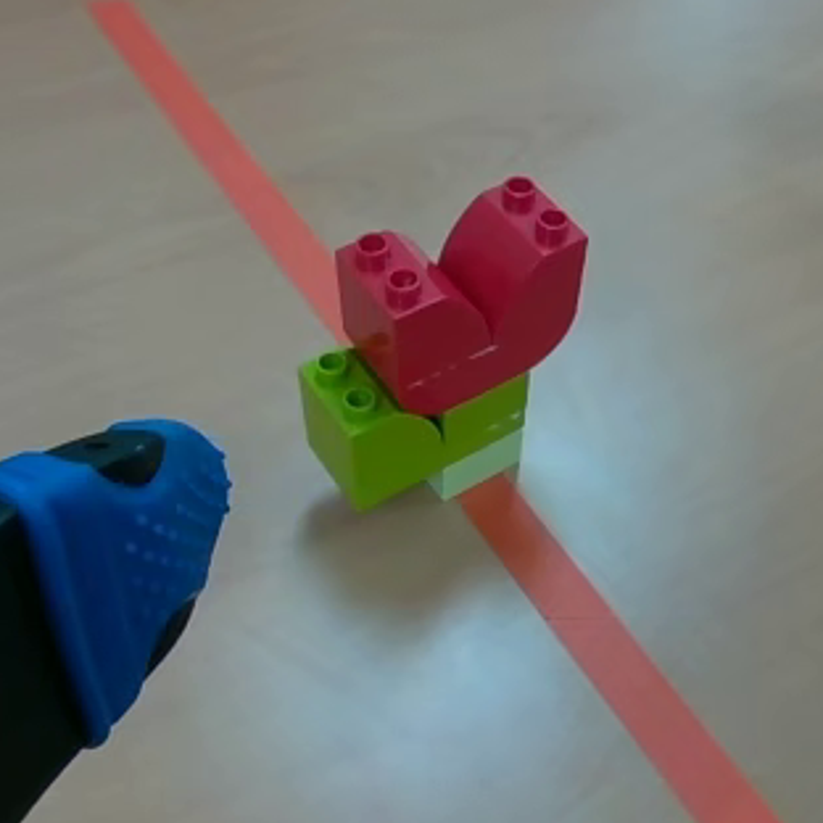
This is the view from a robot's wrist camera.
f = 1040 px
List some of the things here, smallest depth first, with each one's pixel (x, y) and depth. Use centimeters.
- red toy block: [502, 291], 27.3 cm
- green toy block: [373, 449], 29.7 cm
- green toy block: [494, 415], 31.6 cm
- green toy block: [502, 455], 33.6 cm

